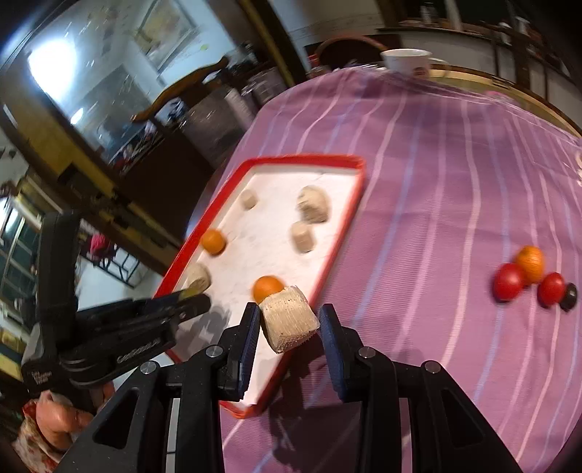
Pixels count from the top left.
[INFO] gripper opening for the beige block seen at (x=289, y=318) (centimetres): 2.8
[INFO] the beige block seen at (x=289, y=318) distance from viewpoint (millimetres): 113
